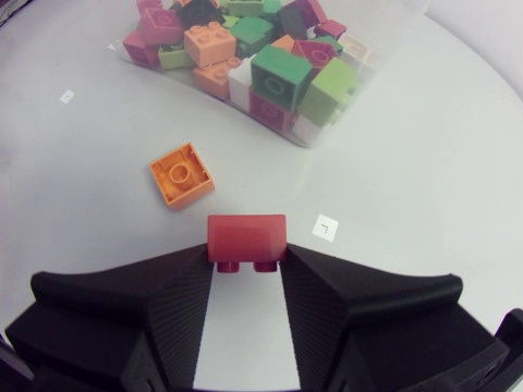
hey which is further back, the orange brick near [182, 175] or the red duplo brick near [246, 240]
The orange brick

